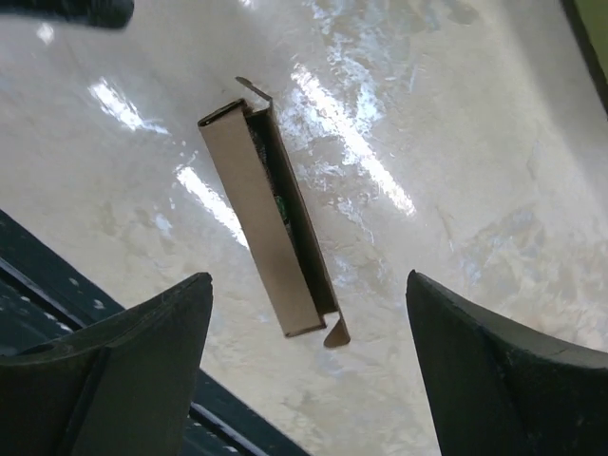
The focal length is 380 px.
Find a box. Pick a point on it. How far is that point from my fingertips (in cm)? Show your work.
Where the fingertips would meet: at (308, 278), depth: about 14.9 cm
Box: at (241, 137), depth: about 18.1 cm
Ahead = object depth - fingertip depth = 18.1 - 14.9 = 3.2 cm
Right of the fingertips: about -3.2 cm
Down from the fingertips: about -6.5 cm
Straight-line distance = sqrt(ahead^2 + right^2 + down^2) = sqrt(3.2^2 + (-3.2)^2 + (-6.5)^2) = 7.9 cm
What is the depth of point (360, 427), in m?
0.357
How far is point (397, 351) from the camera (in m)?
0.334
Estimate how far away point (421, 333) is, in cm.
12.9
